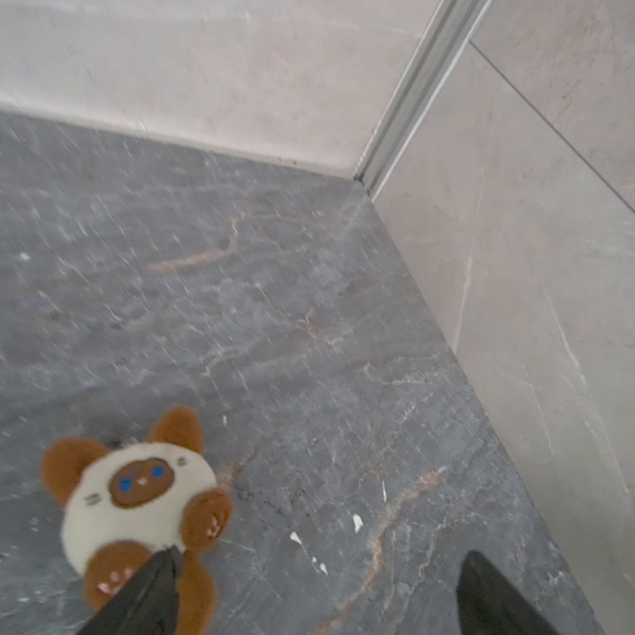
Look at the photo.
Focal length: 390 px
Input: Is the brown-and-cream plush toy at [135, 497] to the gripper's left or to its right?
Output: Left
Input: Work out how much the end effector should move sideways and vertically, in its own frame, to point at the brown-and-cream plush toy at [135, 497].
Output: 96 mm left / 57 mm down
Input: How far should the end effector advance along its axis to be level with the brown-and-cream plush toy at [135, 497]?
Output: Roughly 74 mm
